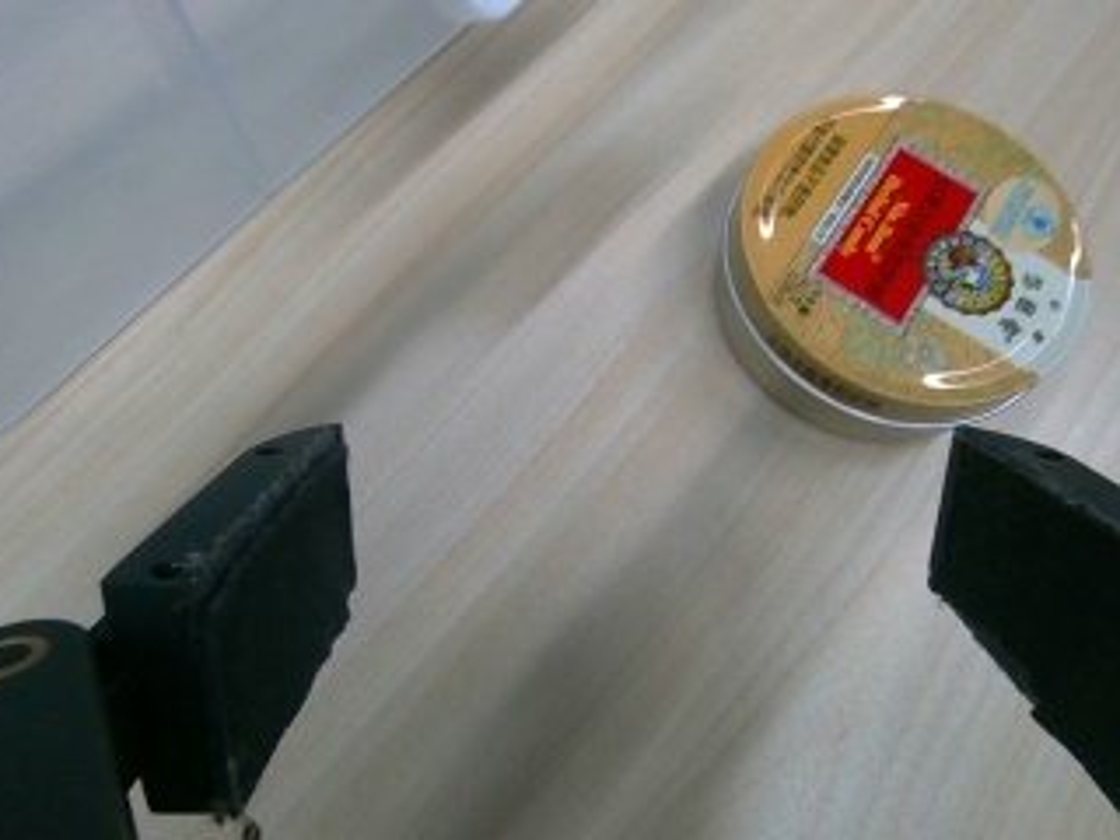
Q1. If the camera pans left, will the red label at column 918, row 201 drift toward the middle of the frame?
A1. no

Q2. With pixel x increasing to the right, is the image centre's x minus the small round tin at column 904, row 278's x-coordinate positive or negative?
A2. negative

